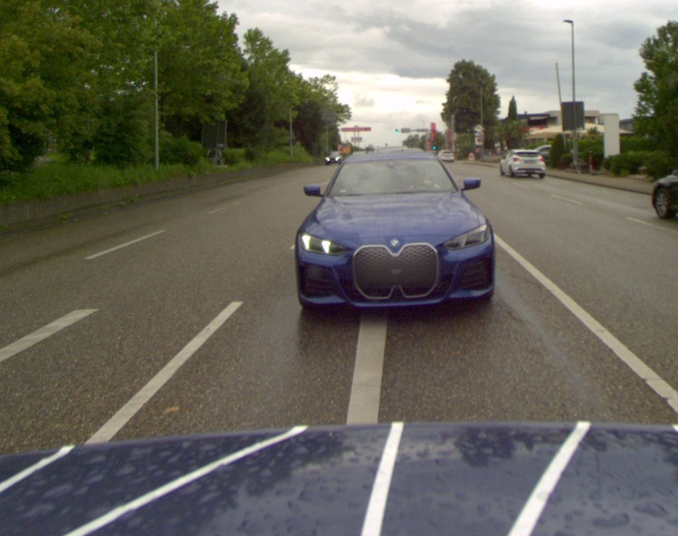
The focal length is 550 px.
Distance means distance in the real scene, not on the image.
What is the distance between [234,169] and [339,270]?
90.8ft

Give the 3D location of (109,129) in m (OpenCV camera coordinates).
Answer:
(-8.00, -4.97, 19.91)

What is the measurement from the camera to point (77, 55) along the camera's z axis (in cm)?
1311

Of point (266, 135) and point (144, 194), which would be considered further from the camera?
point (266, 135)

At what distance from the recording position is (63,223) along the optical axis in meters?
14.8

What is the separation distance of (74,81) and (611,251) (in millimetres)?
13028

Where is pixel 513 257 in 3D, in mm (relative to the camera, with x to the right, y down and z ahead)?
(2536, -147, 7797)

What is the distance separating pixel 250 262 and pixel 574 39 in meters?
27.9

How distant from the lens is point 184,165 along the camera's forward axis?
80.2ft

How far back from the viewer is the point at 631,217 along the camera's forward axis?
39.2ft

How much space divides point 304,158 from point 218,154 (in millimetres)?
24185

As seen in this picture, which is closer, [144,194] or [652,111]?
[144,194]

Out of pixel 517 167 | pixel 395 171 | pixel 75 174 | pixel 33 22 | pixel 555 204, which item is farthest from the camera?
pixel 517 167

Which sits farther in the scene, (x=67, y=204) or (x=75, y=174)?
(x=75, y=174)

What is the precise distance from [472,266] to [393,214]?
1.13 metres

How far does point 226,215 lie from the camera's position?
14882 millimetres

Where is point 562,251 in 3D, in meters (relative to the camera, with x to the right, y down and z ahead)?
(3.47, -0.25, 8.27)

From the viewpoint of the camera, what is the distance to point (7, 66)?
1398cm

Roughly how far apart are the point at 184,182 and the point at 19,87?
10.9 metres

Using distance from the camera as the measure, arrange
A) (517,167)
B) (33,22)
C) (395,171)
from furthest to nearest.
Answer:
(517,167)
(33,22)
(395,171)

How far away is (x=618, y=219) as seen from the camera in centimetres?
1166

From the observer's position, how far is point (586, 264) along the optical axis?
731 cm

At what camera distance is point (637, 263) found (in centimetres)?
735
